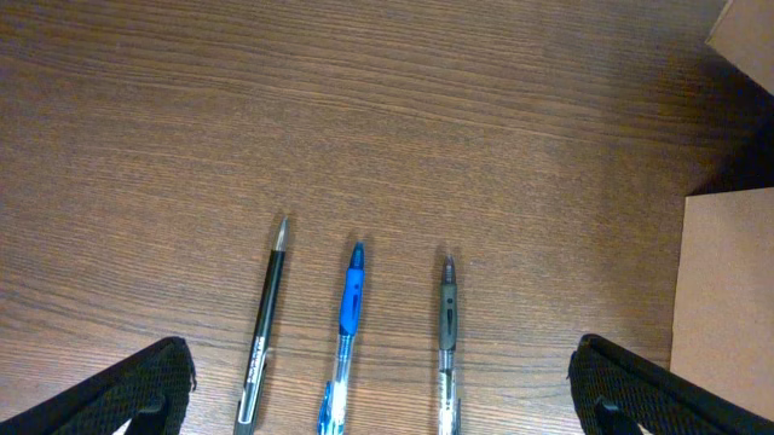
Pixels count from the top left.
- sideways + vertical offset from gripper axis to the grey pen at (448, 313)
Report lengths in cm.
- 3.8 centimetres to the right, 8.8 centimetres down
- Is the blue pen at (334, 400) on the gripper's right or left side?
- Left
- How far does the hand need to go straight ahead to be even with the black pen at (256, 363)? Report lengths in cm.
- 10.6 centimetres
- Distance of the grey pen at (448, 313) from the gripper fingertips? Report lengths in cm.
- 15.6 centimetres
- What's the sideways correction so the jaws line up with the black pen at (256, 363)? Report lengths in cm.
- 8.1 centimetres to the left
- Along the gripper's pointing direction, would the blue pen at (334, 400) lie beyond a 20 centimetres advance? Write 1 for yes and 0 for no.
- 0
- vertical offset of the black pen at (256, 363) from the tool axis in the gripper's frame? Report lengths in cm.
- 11.4 centimetres down
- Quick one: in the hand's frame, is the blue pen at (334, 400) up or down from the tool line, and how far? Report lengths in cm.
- 13.6 centimetres down
